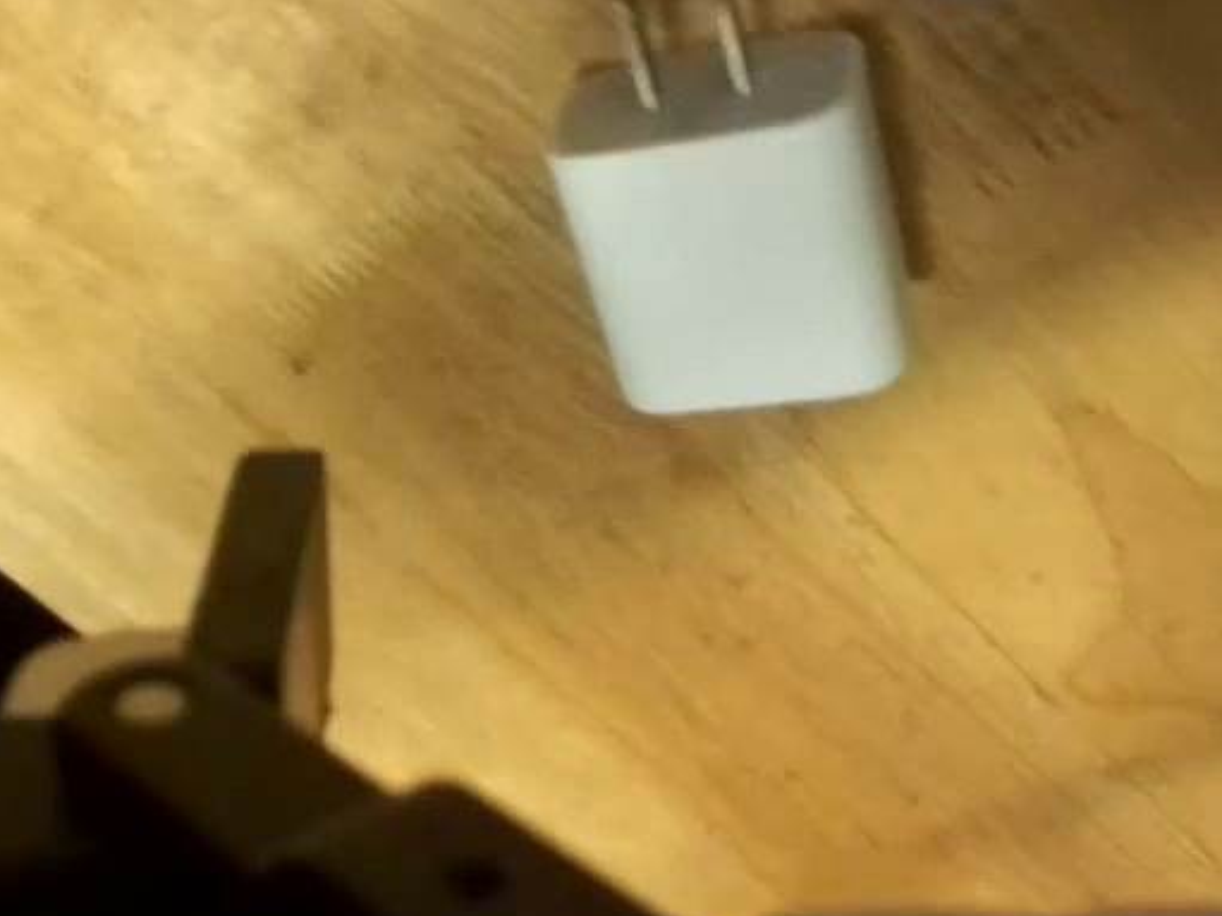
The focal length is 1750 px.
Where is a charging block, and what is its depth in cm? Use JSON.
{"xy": [713, 161], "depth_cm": 22.6}
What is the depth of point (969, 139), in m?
0.244
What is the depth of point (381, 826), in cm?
9.3
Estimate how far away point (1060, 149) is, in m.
0.242
